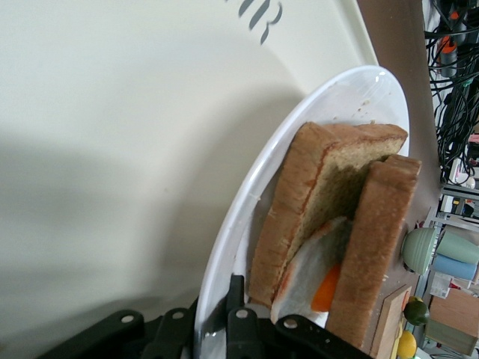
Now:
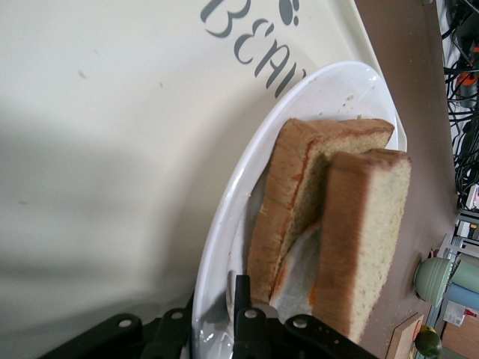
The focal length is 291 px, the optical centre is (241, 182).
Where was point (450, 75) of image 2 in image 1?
[430, 40]
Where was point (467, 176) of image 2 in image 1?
[449, 150]
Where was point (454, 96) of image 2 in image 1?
[435, 64]
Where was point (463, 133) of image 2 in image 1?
[444, 105]
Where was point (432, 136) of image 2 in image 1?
[414, 103]
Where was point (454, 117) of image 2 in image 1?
[435, 85]
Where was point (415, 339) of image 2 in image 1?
[403, 309]
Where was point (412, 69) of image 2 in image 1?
[393, 27]
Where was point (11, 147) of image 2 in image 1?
out of view
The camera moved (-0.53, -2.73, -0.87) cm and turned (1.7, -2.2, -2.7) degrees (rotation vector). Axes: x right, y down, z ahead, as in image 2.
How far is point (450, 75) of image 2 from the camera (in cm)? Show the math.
Match in image 1: (430, 40)
Lens distortion: small
With the camera's turn undone = (430, 40) rotated by (-1.7, 2.2, 2.7) degrees = (450, 56)
Parallax in y = 56 - 75 = -19 px
Pixels from centre = 56 - 182 = -126 px
Depth = (focal length * move down - pixels from centre * move ahead) / parallax = (291 * (-2.73) - (-126) * (-0.87)) / (-19) = (-794.43 - 109.62) / (-19) = -904.05 / (-19) = 47.6 cm
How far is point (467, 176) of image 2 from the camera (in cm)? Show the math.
Match in image 1: (449, 150)
Lens distortion: small
With the camera's turn undone = (449, 150) rotated by (-1.7, 2.2, 2.7) degrees = (467, 168)
Parallax in y = 168 - 176 = -8 px, too small to triangulate
Depth by eye: about 89.4 cm
